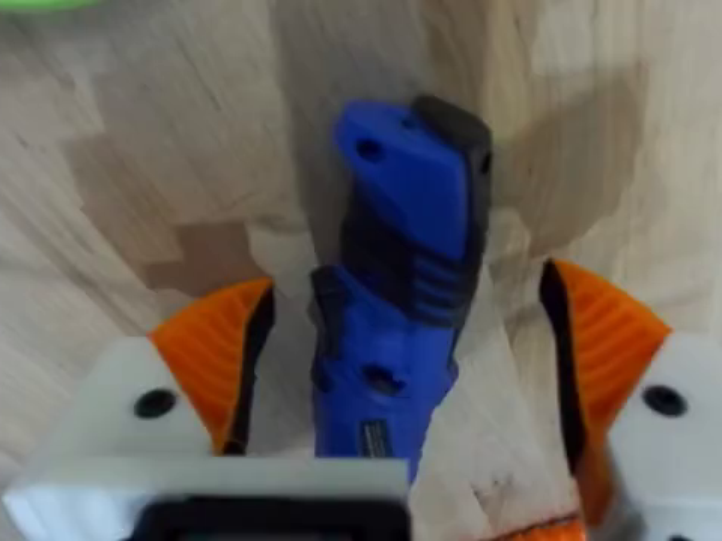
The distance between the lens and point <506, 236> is 21 cm.
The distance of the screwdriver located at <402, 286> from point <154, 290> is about 10 cm.
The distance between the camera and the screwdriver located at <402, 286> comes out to 16 cm.
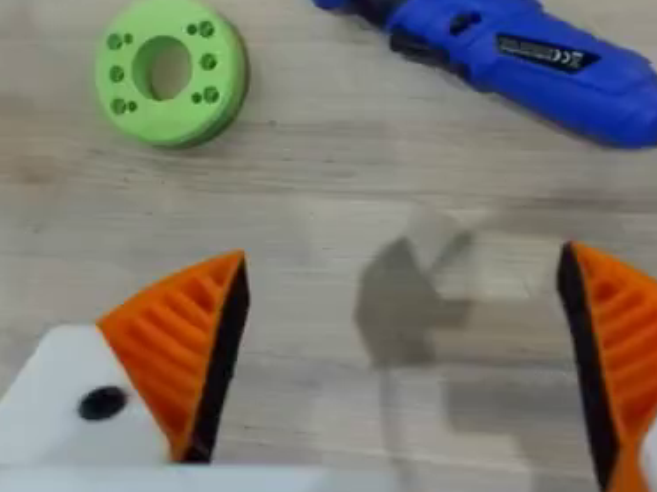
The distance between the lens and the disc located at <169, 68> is 40 cm.
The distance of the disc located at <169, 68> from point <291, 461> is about 25 cm.
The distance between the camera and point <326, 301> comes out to 38 cm.
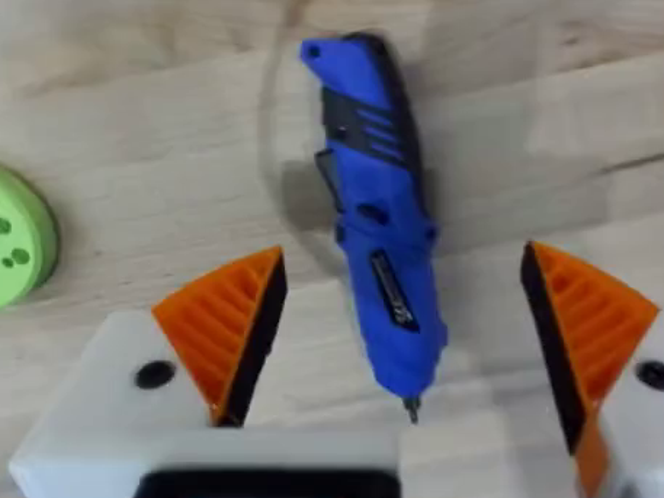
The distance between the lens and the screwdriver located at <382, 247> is 28 cm.
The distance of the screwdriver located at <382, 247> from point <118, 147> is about 16 cm.
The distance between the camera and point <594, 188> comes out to 30 cm.
